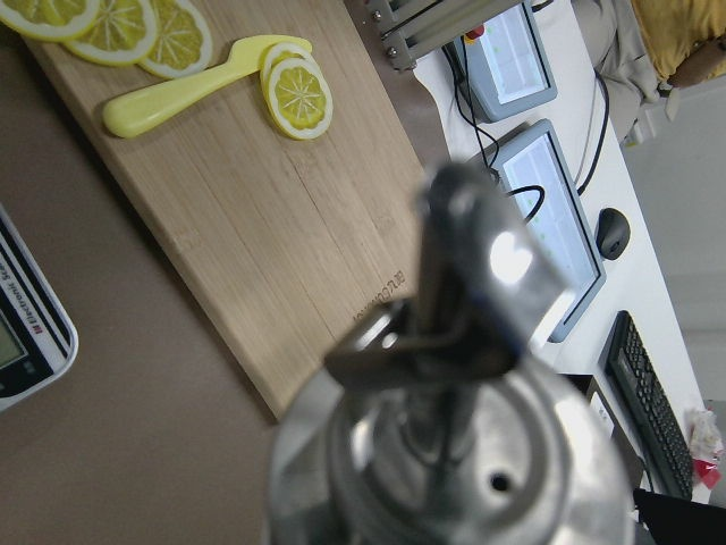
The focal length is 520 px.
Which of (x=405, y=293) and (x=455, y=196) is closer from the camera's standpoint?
(x=455, y=196)

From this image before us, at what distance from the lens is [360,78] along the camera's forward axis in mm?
430

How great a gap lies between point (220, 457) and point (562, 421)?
0.238 m

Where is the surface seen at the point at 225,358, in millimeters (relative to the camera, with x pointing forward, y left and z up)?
(344, 91, -57)

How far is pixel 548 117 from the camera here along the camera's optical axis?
87.4cm

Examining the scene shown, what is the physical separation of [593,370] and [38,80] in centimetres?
88.8

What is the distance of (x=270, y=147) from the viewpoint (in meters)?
0.365

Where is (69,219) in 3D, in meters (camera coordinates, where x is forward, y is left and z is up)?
(0.291, 0.163, 0.028)

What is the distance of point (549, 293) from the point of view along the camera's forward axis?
0.142m

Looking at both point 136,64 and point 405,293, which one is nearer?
point 136,64

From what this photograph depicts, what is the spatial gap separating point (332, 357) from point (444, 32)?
35.7 centimetres

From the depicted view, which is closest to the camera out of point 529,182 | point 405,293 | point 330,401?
point 330,401

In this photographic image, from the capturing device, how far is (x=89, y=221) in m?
0.297

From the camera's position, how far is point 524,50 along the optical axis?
79.5 cm

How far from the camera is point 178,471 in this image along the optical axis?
0.316 meters

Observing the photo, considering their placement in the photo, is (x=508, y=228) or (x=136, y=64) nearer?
(x=508, y=228)

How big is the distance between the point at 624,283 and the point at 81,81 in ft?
3.284

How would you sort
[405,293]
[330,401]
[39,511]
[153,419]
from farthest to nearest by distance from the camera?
[405,293]
[153,419]
[39,511]
[330,401]

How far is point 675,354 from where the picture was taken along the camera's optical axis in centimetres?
117.8

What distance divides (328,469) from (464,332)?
0.225 feet

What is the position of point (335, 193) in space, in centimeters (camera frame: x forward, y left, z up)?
(40.0, 2.2, 5.9)

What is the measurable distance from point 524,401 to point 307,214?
24.7 cm

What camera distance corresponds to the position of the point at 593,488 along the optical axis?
0.159 meters
